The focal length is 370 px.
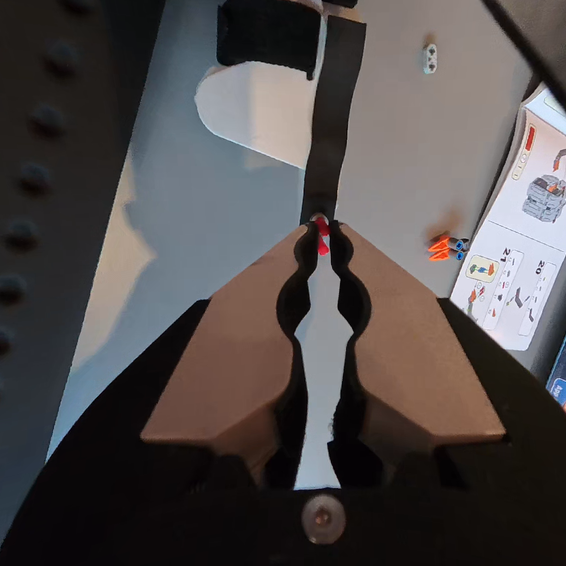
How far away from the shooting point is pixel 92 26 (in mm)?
136

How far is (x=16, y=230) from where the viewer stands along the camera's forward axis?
0.150 m

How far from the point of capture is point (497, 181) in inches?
9.71

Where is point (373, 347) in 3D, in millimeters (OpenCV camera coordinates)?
(21, 14, 81)

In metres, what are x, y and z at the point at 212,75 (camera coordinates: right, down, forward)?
(-0.024, -0.077, 0.138)

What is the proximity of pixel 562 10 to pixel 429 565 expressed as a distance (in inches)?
2.49

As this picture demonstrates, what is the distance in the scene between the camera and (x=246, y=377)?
0.256 feet

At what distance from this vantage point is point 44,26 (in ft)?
0.432

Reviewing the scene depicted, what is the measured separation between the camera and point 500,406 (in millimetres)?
66

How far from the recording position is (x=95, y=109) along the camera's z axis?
0.477ft

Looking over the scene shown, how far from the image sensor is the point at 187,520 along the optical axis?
0.054m

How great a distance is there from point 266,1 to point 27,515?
0.147 meters

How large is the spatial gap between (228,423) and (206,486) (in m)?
0.010

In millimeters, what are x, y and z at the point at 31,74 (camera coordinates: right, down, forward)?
(-84, -72, 135)

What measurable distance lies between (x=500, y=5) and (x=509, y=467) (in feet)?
0.216

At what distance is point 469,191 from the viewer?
24.6 cm
